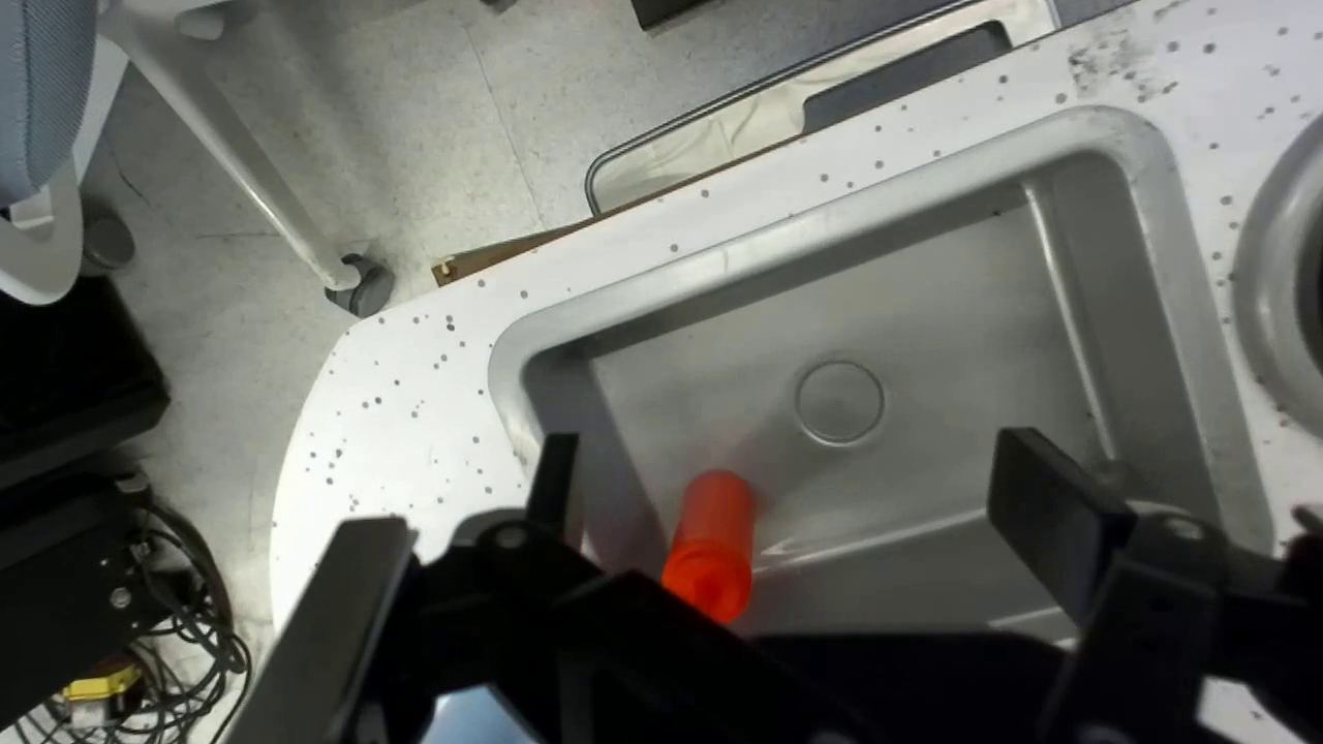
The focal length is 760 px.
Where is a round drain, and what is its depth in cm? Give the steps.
Location: (838, 396)
Edge pixels: (796, 403), (883, 403)
Size in the image = 883 - 796 = 87 px
True size: about 3.8 cm
Distance from the camera = focal length * true size / size in the image = 760 * 3.8 / 87 = 33.2 cm
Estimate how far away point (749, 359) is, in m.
0.347
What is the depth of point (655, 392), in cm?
35.8
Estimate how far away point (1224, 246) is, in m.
0.237
